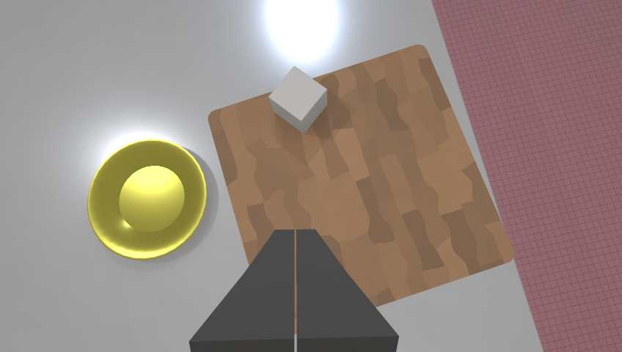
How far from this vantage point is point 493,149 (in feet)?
3.87

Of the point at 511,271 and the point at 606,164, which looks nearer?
the point at 511,271

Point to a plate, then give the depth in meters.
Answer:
(147, 199), 0.428 meters

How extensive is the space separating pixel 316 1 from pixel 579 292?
1253 millimetres

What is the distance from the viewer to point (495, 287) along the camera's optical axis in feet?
1.29

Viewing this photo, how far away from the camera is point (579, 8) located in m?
1.26

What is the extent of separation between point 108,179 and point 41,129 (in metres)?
0.14

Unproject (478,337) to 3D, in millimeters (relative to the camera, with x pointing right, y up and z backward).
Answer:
(198, -191, -386)

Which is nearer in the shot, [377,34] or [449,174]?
[449,174]

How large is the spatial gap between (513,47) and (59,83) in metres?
1.42

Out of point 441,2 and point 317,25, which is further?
point 441,2

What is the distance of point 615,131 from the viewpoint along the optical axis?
1.17 meters

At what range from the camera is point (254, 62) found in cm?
45.9

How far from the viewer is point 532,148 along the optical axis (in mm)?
1174

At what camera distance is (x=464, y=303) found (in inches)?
15.47

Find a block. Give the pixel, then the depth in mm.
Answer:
(298,99), 392 mm

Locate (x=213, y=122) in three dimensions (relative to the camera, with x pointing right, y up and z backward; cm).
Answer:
(-13.4, 7.4, -44.6)

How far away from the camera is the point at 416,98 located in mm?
440

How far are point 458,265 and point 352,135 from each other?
0.21 meters
